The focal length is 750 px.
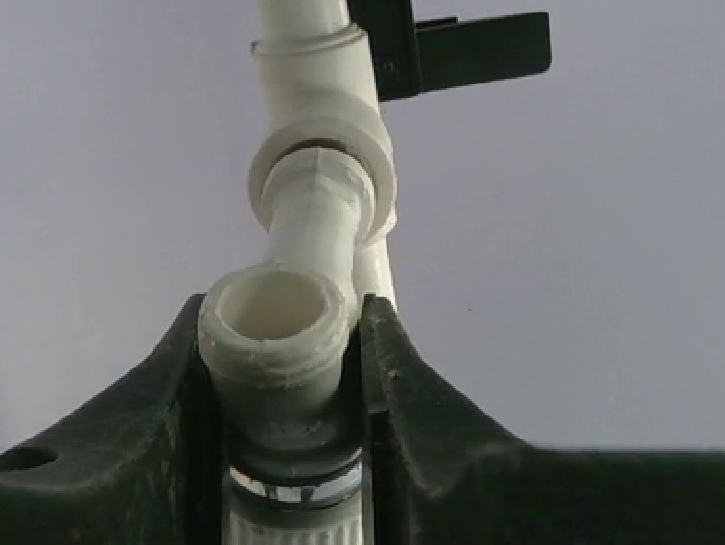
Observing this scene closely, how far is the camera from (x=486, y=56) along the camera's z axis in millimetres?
259

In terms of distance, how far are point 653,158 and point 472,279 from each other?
21.4 centimetres

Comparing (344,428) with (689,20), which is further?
(689,20)

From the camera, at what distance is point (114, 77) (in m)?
0.746

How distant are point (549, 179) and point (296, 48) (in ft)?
1.908

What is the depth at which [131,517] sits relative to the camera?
0.067 m

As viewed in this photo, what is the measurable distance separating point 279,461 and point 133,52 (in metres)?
0.708

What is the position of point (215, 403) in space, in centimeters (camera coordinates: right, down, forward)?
(-2.1, 1.9, 11.0)

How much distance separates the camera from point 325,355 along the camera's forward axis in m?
0.115

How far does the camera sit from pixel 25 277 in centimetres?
75.0

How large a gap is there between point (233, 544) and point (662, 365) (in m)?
0.702

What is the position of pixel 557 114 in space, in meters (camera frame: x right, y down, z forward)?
(0.192, -0.157, 0.742)

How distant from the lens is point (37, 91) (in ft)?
2.440

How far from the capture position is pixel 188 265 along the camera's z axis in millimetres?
756

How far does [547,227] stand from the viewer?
0.748m

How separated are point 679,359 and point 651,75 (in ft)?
0.922

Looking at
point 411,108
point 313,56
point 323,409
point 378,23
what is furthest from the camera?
point 411,108

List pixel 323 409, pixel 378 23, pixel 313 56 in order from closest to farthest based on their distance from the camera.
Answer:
pixel 323 409, pixel 313 56, pixel 378 23

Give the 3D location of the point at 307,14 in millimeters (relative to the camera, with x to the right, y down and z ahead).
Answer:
(-15, -71, 201)

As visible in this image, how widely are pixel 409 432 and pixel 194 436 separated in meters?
0.030

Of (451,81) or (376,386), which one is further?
(451,81)

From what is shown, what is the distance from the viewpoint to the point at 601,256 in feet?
2.461

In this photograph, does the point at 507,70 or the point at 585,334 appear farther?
the point at 585,334
